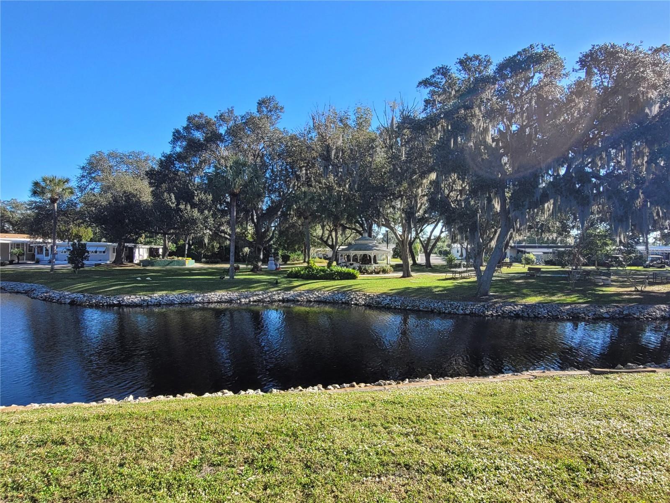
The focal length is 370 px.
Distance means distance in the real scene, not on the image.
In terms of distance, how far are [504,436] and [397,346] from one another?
750 cm

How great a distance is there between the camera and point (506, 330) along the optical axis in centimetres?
1399

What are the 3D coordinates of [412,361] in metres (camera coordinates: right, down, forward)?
(2.18, 3.07, 10.27)

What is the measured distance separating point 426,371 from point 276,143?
24910mm

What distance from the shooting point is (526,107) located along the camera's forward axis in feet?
55.4

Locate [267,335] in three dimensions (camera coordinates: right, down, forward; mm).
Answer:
(-2467, 3048, 13383)

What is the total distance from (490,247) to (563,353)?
16287 mm

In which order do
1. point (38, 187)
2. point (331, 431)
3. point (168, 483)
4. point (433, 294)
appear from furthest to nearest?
point (38, 187), point (433, 294), point (331, 431), point (168, 483)

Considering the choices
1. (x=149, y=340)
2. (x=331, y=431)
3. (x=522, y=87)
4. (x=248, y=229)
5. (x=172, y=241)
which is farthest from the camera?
(x=172, y=241)

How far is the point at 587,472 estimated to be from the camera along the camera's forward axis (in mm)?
3635

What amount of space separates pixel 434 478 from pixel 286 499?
1423 mm

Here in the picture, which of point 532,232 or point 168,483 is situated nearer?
point 168,483

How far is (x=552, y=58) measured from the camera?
52.0 ft

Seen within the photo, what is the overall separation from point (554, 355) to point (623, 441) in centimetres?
730

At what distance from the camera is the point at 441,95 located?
19594mm

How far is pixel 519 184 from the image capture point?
16750 millimetres

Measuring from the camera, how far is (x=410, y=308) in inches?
738

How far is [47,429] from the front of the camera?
15.1 feet

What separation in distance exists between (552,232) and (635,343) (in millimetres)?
23749

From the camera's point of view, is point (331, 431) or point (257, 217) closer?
point (331, 431)

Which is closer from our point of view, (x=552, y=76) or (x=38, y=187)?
(x=552, y=76)

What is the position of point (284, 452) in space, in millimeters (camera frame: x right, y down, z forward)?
(-559, 2200, 4027)

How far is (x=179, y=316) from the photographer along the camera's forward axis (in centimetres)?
1688
